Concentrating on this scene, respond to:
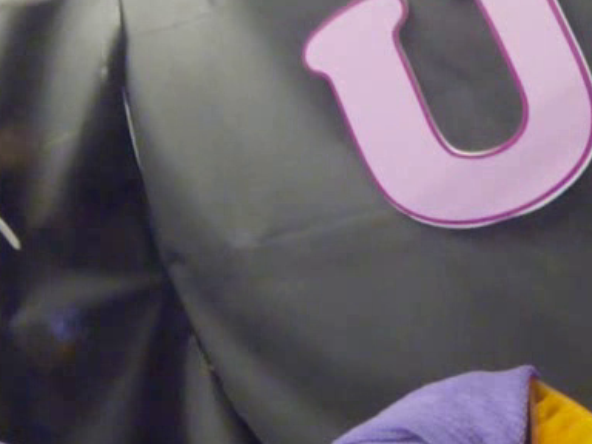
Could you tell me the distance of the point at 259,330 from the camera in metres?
0.65

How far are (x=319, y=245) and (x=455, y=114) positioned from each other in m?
0.23

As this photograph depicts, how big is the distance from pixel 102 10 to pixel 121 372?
0.62 metres

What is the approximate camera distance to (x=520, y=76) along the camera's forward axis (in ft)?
1.27

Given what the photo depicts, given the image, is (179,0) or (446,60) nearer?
(446,60)

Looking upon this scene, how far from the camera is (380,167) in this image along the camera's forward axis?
508 millimetres

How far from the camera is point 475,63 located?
0.42m

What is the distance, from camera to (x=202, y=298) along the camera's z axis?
0.71 metres

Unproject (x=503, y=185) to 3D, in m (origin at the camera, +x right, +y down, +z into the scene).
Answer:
(0.190, -0.037, 0.425)

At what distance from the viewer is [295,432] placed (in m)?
0.65

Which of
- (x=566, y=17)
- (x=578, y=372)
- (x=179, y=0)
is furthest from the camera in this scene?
(x=179, y=0)

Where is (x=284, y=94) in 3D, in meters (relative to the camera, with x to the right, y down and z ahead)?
(-0.020, -0.166, 0.570)

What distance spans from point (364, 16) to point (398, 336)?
395 mm

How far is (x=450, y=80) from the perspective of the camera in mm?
440

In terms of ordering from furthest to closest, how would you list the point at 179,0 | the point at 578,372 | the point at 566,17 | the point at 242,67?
the point at 179,0, the point at 242,67, the point at 578,372, the point at 566,17

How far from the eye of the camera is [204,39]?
0.65 metres

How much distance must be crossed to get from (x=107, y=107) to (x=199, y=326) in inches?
15.28

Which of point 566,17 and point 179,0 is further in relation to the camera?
point 179,0

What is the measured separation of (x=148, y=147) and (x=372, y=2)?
1.402 feet

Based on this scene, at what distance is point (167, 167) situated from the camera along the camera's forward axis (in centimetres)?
72.0

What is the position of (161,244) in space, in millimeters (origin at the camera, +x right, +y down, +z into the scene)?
(-214, 41, 756)

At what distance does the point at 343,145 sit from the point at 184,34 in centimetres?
34.0
